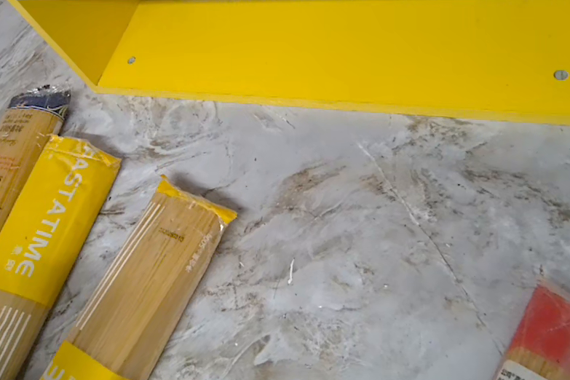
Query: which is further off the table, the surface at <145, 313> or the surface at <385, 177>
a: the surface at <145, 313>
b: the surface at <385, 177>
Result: a
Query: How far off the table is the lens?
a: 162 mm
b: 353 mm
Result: b
